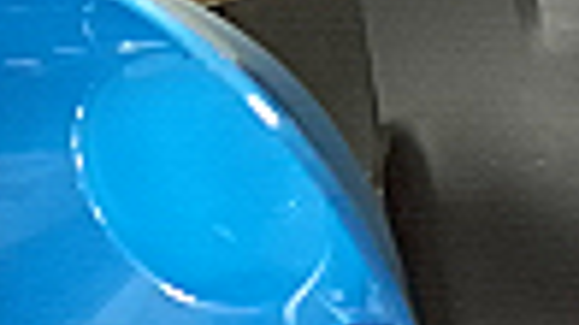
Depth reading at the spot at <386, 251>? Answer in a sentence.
The distance between the lens and the spot at <386, 251> is 106 millimetres.
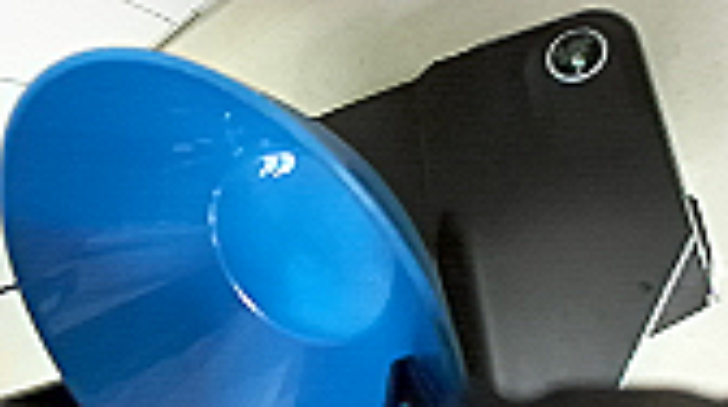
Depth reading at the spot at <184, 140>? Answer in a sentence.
The distance between the lens and the spot at <184, 140> is 157 millimetres.
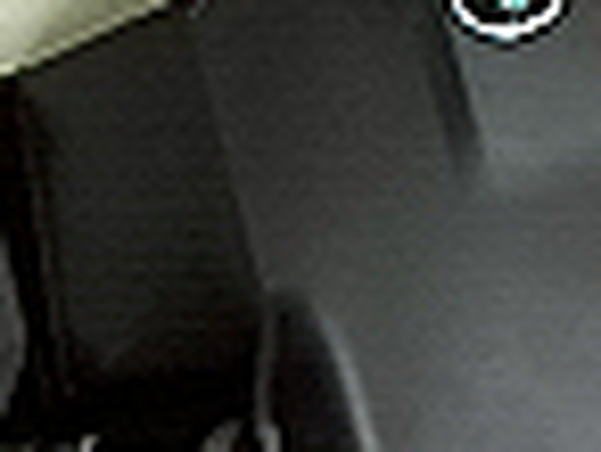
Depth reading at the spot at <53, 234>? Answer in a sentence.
The distance between the lens and the spot at <53, 234> is 539 millimetres.
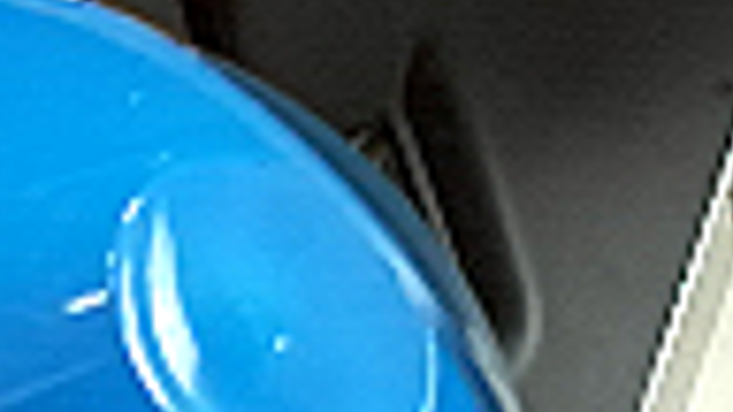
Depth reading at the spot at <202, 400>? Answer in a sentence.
The distance between the lens and the spot at <202, 400> is 196 millimetres.
